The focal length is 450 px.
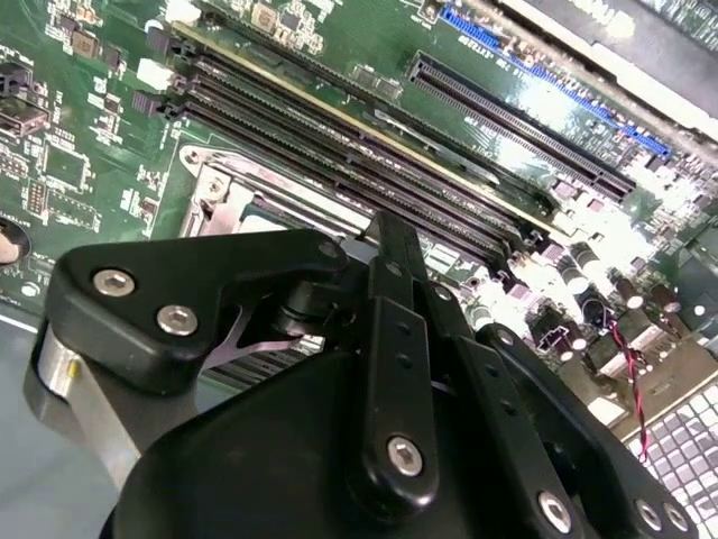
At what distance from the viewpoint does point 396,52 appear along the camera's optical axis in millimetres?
147

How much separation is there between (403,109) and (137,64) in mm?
95

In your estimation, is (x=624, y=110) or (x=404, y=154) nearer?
(x=624, y=110)

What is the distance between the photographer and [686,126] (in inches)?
3.43

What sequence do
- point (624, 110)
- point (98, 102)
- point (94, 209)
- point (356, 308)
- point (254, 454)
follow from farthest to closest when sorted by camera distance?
point (94, 209) → point (98, 102) → point (356, 308) → point (624, 110) → point (254, 454)

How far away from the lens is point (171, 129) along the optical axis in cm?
16.6

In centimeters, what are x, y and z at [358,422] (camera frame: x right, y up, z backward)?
(0.0, -2.5, -7.0)

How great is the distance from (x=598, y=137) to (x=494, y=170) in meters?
0.04

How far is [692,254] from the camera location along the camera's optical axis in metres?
0.18

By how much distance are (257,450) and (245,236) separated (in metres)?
0.05

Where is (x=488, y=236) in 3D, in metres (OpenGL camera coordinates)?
(0.052, 0.012, -0.177)

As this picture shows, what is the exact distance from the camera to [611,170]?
6.17 inches

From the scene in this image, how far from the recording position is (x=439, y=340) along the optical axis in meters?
0.11

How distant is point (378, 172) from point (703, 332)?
141 mm

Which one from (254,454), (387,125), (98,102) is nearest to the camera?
(254,454)

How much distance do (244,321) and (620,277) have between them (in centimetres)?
16.4

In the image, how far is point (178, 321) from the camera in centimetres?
7.3

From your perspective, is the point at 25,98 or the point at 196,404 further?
the point at 25,98

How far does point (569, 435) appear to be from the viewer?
0.10 m

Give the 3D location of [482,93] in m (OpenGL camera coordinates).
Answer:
(0.041, 0.057, -0.145)

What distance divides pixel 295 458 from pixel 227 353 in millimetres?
40

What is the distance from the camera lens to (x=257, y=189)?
17.2 cm

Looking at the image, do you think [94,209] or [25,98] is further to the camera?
[94,209]
